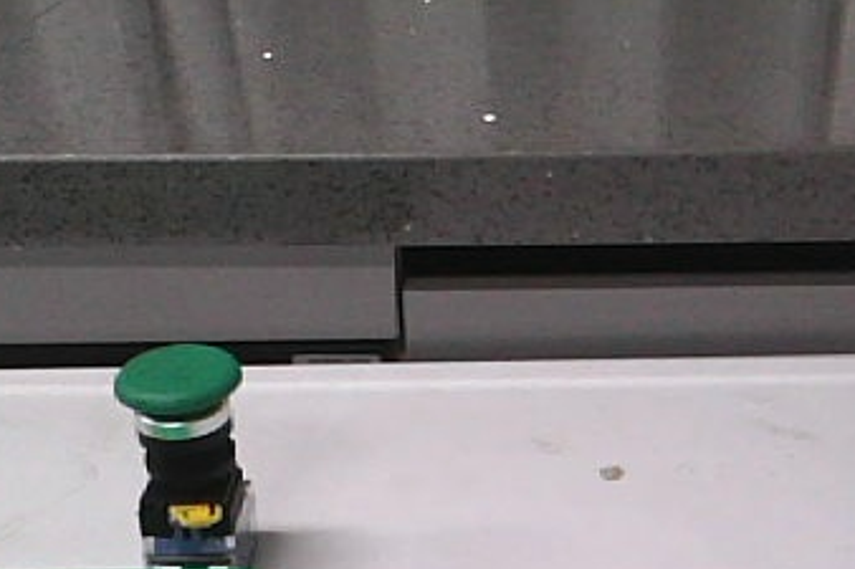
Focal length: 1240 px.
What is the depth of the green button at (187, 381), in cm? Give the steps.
True size: about 3.7 cm
Endpoints: (115, 381), (239, 381)
Size in the image = 239 - 115 = 124 px
Depth = focal length * true size / size in the image = 1240 * 3.7 / 124 = 37.0 cm
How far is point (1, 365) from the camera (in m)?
0.563
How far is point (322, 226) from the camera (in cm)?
51.8
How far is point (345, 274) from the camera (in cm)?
54.2
